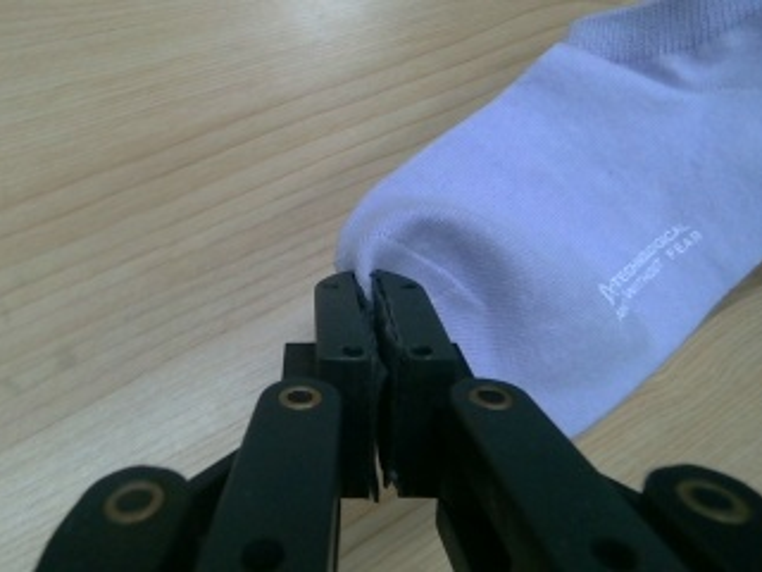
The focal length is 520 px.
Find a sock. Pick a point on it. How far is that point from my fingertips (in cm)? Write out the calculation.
Where the fingertips would meet: pixel (356, 320), depth ≈ 11.4 cm
Sock: pixel (584, 215), depth ≈ 15.2 cm
Ahead = object depth − fingertip depth = 15.2 − 11.4 = 3.8 cm
Right of the fingertips ≈ 7.1 cm
Down from the fingertips ≈ -2.8 cm
Distance = √(ahead² + right² + down²) = √(3.8² + 7.1² + (-2.8)²) = 8.5 cm
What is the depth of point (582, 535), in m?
0.049
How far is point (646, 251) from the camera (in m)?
0.153
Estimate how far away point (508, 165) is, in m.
0.157
